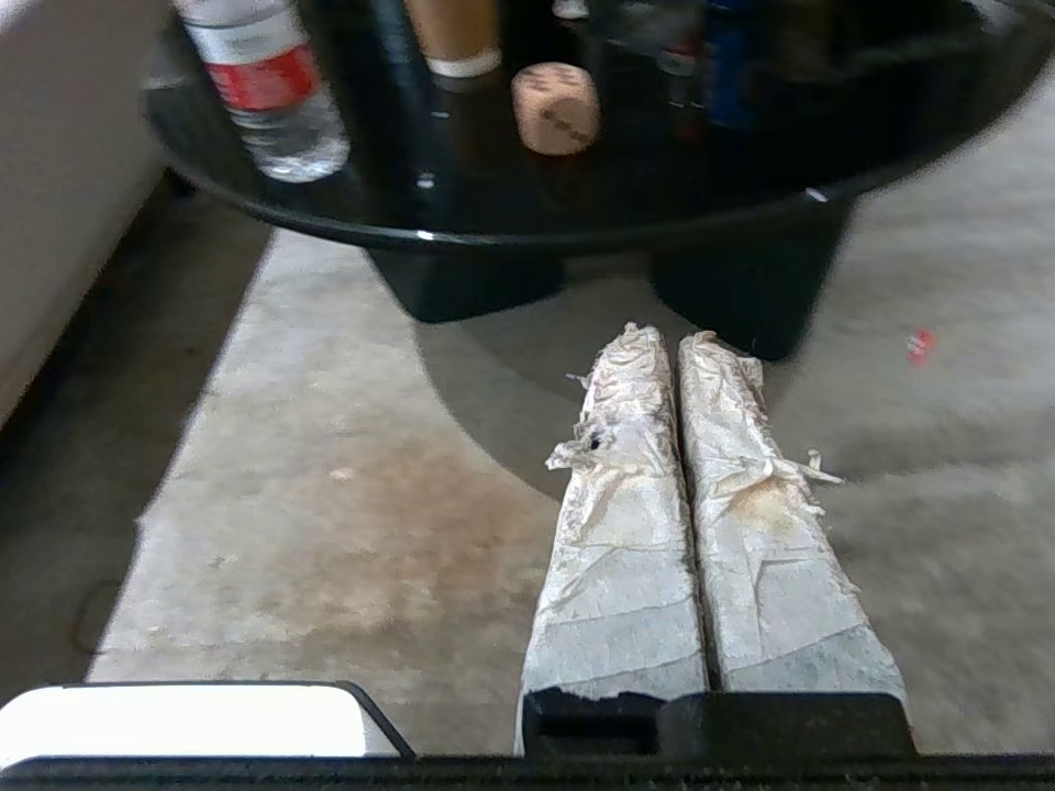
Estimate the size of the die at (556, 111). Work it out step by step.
Real size ≈ 6.9 cm
Endpoints: (550, 61), (563, 156)
Apparent size = √((563 - 550)² + (156 - 61)²) = 96 px
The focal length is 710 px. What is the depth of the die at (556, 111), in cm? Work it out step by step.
Depth = focal length · real size / apparent size = 710 · 6.9 / 96 = 51.0 cm
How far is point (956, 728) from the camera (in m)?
0.649
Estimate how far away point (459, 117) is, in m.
0.592
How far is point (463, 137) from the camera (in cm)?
56.7
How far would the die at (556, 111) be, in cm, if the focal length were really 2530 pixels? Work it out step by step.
Depth = focal length · real size / apparent size = 2530 · 6.9 / 96 = 181.8 cm
